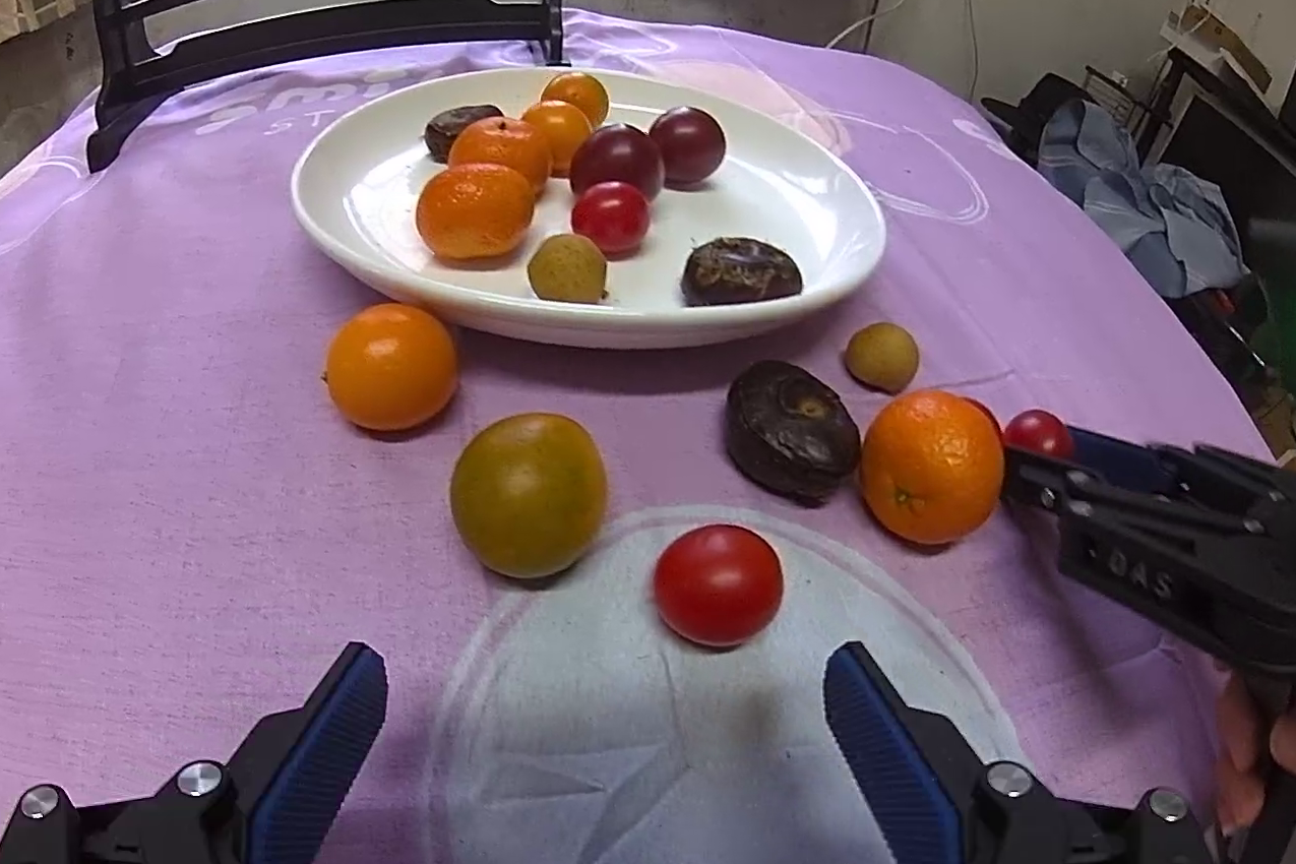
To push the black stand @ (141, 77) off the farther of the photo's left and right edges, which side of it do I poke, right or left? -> Left.
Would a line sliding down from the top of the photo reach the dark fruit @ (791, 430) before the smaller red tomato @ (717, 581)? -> Yes.
